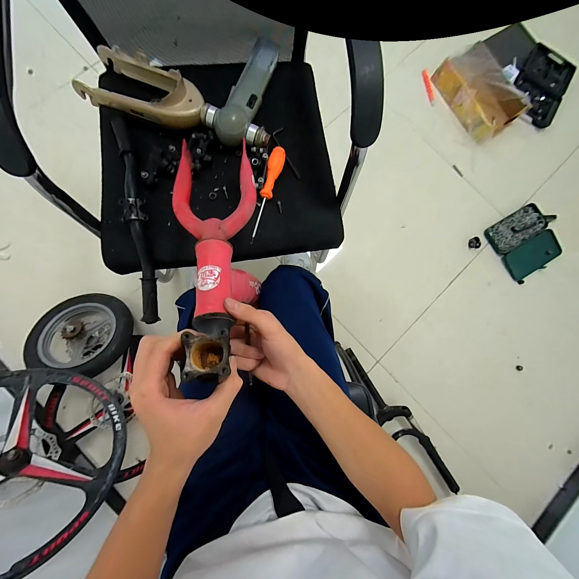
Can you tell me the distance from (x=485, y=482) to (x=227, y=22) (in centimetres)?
167.3

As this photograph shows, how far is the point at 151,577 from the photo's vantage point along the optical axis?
251 millimetres

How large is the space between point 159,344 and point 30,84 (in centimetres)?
135.0

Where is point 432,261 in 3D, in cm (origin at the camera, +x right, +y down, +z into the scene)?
(55.9, -11.0, 101.3)

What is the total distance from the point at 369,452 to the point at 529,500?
1.163 metres

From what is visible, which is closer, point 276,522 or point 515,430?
point 276,522

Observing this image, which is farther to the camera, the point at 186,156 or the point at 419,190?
the point at 419,190

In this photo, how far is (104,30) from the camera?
0.502 meters

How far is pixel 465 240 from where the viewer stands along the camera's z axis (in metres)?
1.023

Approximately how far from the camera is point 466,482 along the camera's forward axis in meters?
1.043

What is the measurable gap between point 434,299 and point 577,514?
796mm

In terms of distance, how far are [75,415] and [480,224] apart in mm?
1663

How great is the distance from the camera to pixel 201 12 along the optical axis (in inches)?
21.52

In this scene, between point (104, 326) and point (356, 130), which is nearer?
point (356, 130)

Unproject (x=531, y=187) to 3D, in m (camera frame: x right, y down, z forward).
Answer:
(0.998, -0.420, 1.068)

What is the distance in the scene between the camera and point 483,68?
39.39 inches

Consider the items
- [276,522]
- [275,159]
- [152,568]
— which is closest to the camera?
[152,568]

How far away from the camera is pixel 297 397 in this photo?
1.059 feet

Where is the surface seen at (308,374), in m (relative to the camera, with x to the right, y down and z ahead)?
(0.024, 0.104, 0.317)

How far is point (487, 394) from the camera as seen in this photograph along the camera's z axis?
101.4cm

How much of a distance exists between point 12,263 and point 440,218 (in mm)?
1618

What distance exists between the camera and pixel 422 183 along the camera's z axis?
3.537 ft

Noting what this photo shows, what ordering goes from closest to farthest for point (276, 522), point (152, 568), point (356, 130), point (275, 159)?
point (152, 568), point (276, 522), point (356, 130), point (275, 159)
